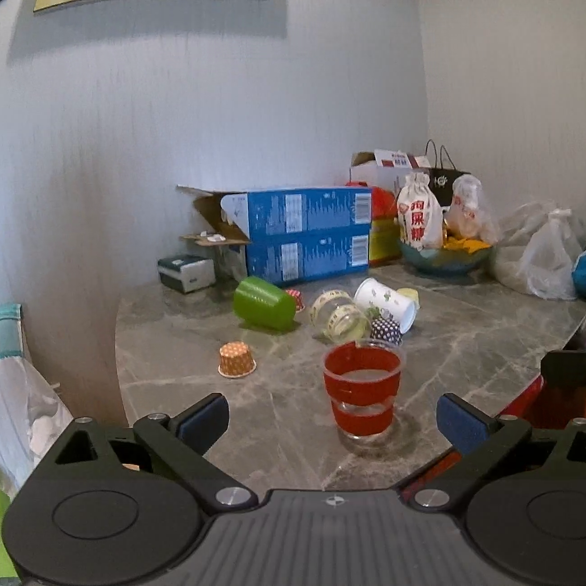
Suppose the green cup at <264, 304> is pushed on its left side, camera view. Does it slide toward the white paper cup at <386, 304>?
Answer:
yes
Would sliding the green cup at <264, 304> rightward in the image start closing the horizontal gap to the white paper cup at <386, 304>?
Answer:
yes
